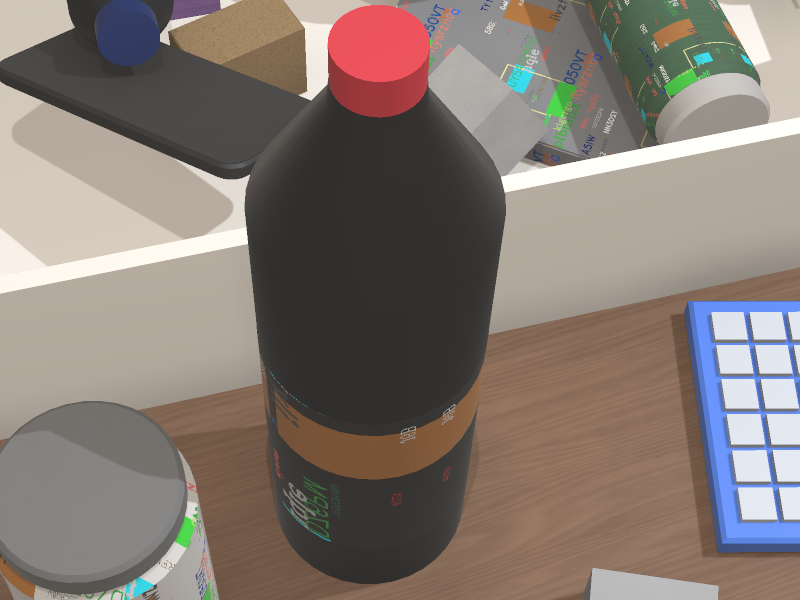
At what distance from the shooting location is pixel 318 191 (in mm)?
467

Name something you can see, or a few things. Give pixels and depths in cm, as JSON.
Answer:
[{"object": "phone", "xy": [159, 101], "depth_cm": 71.9}, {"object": "jar", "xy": [100, 510], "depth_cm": 53.8}]

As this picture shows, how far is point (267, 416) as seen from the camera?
1.993 feet

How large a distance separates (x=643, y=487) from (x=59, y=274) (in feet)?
0.942

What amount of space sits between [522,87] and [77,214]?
0.246 metres

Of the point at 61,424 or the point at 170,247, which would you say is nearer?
the point at 61,424

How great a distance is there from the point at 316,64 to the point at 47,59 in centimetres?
15.7

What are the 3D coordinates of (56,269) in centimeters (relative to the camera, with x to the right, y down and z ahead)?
(-14.2, -1.3, 62.1)

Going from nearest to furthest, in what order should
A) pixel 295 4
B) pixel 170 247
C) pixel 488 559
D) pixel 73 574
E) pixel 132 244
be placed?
1. pixel 73 574
2. pixel 170 247
3. pixel 488 559
4. pixel 132 244
5. pixel 295 4

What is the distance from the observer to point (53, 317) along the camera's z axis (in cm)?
63.8

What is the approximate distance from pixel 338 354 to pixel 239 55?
12.11 inches

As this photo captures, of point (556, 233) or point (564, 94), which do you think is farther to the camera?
point (564, 94)

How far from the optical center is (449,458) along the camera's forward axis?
1.968 ft

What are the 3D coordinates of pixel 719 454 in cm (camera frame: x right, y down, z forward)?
(14.9, 7.2, 70.2)

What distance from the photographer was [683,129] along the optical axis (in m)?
0.739

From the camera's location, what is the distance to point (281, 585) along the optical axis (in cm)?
67.7

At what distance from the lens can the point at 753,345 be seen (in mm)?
734

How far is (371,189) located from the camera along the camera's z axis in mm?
460
